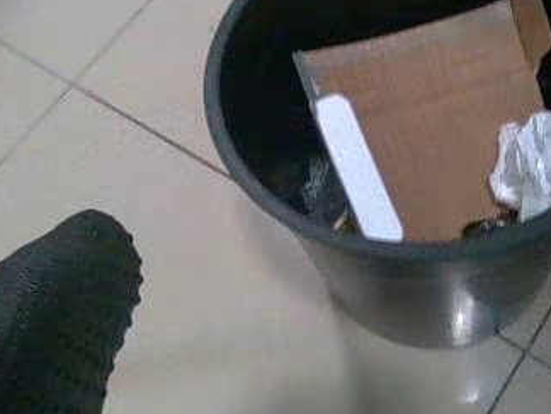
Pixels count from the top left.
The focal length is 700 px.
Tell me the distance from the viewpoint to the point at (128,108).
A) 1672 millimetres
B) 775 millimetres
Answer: B
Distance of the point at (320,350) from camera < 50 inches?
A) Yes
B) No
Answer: A
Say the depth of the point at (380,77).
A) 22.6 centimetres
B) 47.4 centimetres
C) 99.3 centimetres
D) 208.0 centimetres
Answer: B
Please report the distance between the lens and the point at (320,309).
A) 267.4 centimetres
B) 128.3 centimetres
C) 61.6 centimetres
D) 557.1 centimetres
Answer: C
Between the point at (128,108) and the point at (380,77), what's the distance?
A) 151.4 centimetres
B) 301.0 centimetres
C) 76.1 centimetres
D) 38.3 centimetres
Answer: D
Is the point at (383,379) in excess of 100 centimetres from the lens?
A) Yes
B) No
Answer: B
